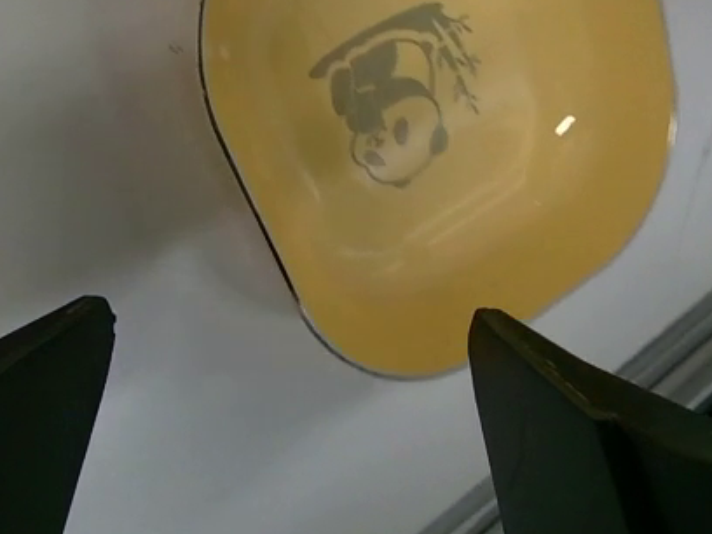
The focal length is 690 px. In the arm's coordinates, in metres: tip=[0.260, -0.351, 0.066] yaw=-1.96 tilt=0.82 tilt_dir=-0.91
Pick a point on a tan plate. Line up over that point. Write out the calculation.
Tan plate: at (437, 65)
Where the gripper would land: (207, 267)
Gap right in the picture ≈ 0.075 m
Gap up in the picture ≈ 0.058 m
Picture right, in the arm's axes = (cos(yaw), sin(yaw)) = (cos(-1.96), sin(-1.96)) = (-0.379, -0.925)
Picture up, in the arm's axes = (-sin(yaw), cos(yaw)) = (0.925, -0.379)
Move = gap right × picture right + gap up × picture up = 0.075 × (-0.379, -0.925) + 0.058 × (0.925, -0.379) = (0.025, -0.091) m
Goal = tip + move = (0.260, -0.351) + (0.025, -0.091) = (0.285, -0.442) m
Length of the move = √(0.025² + (-0.091)²) = 0.094 m
Lined up to begin with (within 0.02 m)? 0.094 ≥ 0.02, so no
